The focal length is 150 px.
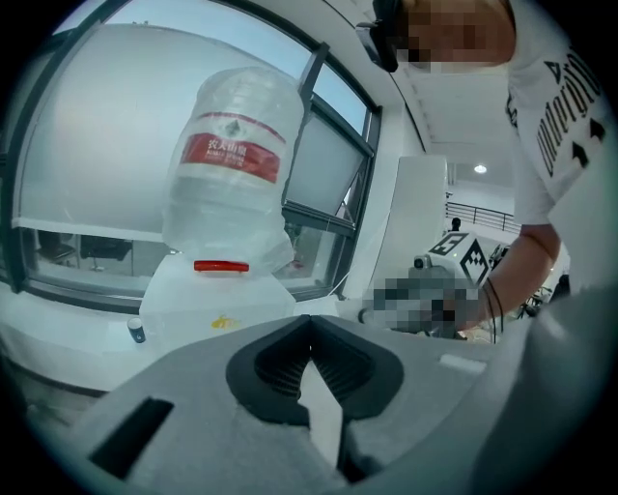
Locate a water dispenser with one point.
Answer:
[217, 289]

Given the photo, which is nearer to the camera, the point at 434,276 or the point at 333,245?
the point at 434,276

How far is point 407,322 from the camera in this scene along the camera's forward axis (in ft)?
0.49

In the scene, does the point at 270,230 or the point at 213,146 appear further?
the point at 270,230

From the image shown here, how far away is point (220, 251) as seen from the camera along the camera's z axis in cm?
25.1

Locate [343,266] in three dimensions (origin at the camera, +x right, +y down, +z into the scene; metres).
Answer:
(0.352, 0.224, 1.471)

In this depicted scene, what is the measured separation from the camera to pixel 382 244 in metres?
1.21

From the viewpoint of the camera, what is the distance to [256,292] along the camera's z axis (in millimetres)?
290

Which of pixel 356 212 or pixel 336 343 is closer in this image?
pixel 336 343

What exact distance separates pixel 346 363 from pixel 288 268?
124.2cm

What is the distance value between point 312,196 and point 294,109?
891 millimetres

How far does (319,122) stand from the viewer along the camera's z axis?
90.8cm

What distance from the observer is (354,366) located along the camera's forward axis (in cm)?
5.7

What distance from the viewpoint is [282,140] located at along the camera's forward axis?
10.23 inches

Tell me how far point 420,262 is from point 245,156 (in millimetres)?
333

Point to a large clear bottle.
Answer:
[232, 156]

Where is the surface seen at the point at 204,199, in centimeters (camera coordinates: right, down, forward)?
(-17.6, -7.6, 20.8)

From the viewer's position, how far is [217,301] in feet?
0.73

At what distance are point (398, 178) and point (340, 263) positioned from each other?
3.280 feet
